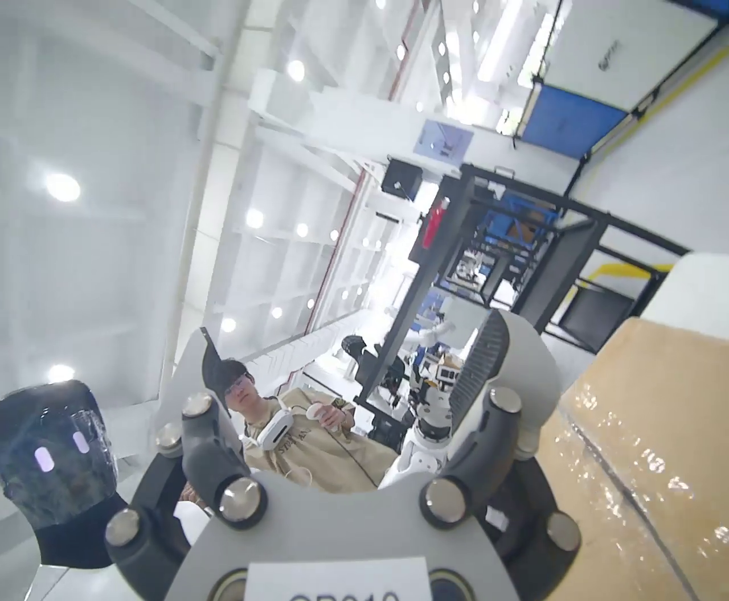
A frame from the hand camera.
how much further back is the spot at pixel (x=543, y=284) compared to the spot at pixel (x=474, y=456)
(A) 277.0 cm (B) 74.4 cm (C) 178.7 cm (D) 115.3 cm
(B)
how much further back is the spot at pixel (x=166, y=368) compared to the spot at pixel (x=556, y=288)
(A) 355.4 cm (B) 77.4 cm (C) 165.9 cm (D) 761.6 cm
(A)
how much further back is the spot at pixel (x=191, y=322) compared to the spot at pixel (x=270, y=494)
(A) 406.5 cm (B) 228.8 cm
(A)
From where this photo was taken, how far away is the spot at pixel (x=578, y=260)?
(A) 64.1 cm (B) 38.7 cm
(A)
